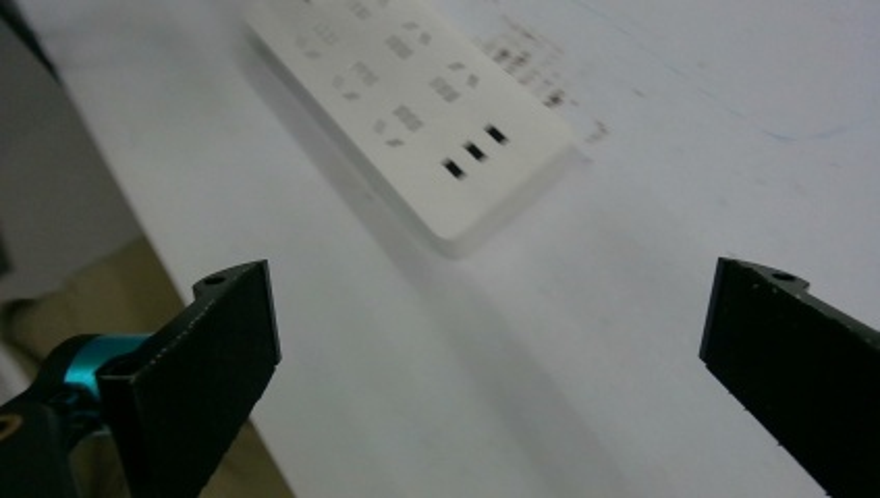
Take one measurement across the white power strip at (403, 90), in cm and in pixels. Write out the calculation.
Real span ≈ 8.8 cm
Opposite edges: (350, 144), (460, 34)
Apparent span = √((460 - 350)² + (144 - 34)²) = 156 px
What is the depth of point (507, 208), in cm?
22.8
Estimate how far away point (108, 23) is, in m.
0.347
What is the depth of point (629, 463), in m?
0.197
